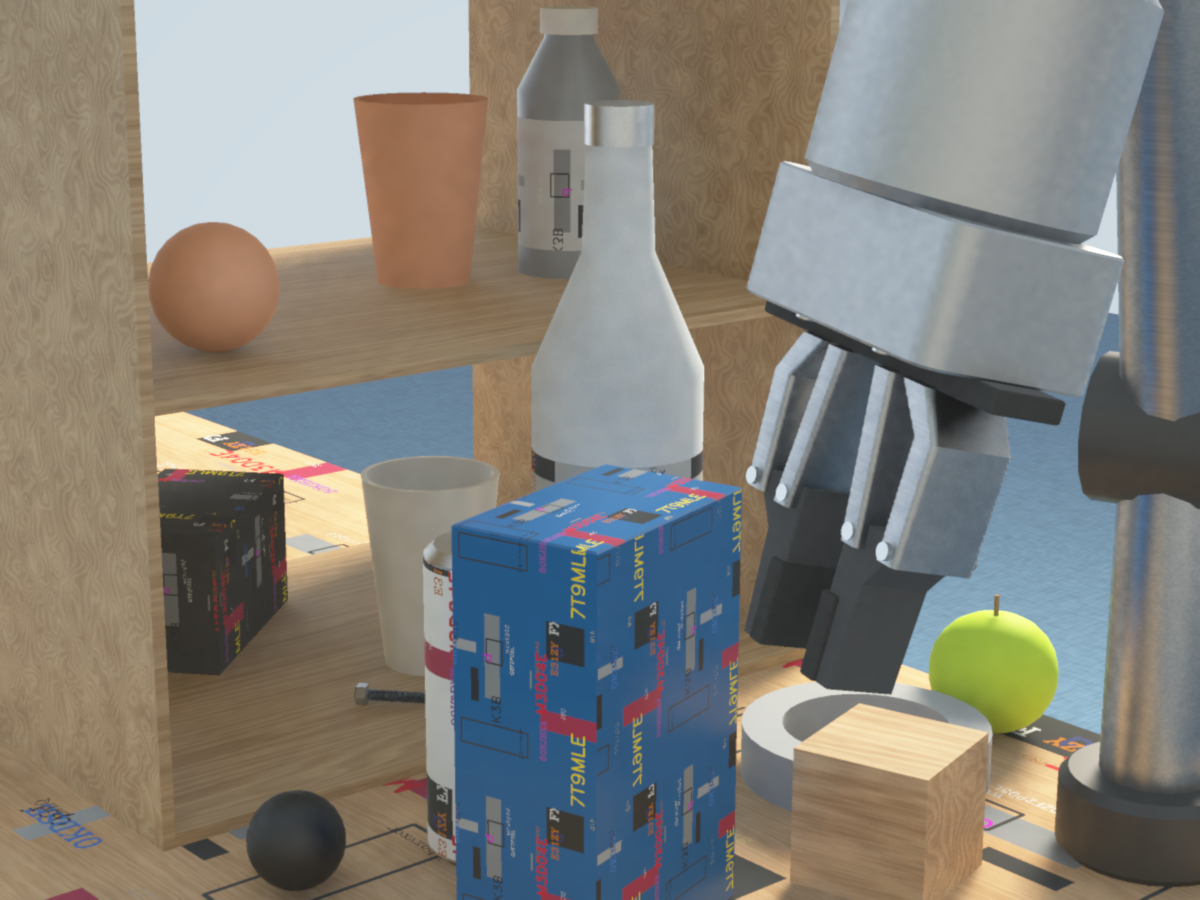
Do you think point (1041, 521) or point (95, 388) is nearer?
point (95, 388)

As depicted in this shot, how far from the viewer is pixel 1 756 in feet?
3.270

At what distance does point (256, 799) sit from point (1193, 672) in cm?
39.9

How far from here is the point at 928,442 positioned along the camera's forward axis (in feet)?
1.638

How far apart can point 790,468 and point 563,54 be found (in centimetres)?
60.7

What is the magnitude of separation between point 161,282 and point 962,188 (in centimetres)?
51.2

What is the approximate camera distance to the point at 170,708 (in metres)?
1.040

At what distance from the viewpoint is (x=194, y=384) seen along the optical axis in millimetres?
886

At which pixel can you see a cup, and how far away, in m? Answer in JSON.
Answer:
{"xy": [422, 183], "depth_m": 1.081}

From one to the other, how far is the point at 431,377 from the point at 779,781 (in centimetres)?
448.4

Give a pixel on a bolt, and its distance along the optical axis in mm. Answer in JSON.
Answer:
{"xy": [385, 695], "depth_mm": 1043}

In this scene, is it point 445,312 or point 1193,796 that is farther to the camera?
point 445,312

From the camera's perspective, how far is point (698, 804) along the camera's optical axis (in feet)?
2.700

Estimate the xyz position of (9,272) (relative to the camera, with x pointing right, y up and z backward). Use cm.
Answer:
(-25.4, 7.6, -92.7)

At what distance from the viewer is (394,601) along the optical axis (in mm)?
1075

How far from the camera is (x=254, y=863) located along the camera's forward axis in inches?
33.57

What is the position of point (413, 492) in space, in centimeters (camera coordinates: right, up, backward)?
(-9.1, -2.1, -104.9)

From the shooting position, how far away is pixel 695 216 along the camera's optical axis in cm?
114.9

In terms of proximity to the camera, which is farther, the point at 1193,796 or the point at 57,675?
the point at 57,675
